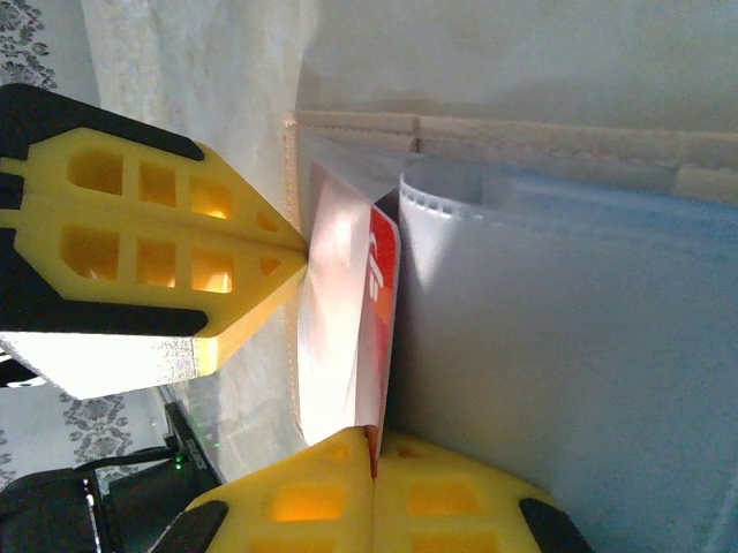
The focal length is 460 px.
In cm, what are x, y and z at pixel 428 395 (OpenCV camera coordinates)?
(1.0, 2.0, 7.8)

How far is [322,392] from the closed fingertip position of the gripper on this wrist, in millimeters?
34

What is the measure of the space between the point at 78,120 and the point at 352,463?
0.09m

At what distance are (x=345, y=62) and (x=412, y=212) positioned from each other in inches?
1.99

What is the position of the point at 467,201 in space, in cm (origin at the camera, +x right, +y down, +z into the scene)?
(1.4, -1.2, 6.5)

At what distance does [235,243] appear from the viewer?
0.10 meters

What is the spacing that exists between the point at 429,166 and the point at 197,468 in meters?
0.35

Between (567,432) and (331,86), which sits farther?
(331,86)

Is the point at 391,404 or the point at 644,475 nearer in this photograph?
the point at 644,475

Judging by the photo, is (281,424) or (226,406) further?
(226,406)

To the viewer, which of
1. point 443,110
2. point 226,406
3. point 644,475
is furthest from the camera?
point 226,406

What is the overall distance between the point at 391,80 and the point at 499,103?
0.03 metres

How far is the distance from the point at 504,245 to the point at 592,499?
3.7 centimetres

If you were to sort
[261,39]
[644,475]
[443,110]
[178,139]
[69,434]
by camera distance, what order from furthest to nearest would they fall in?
[69,434], [261,39], [178,139], [443,110], [644,475]

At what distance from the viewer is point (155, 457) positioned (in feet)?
1.19

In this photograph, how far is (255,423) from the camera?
0.22m

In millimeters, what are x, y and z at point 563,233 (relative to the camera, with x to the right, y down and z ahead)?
(24, -6, 57)

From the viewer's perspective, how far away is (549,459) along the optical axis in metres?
0.07

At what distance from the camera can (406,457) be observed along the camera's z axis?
0.08m

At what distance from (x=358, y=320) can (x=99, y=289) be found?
0.160ft

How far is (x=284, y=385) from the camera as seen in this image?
0.17 m

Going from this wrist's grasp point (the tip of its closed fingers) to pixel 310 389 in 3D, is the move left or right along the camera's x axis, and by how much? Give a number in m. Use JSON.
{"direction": "left", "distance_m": 0.018}

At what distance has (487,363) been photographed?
0.07 meters

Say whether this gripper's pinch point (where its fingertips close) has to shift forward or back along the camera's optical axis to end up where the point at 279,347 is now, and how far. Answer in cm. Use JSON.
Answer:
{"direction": "forward", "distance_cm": 7.7}

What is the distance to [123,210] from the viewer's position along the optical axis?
0.299 ft

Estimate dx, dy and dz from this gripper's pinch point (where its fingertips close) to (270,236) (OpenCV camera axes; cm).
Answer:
(-2.5, -4.6, 1.9)

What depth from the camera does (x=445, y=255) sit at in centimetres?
6.8
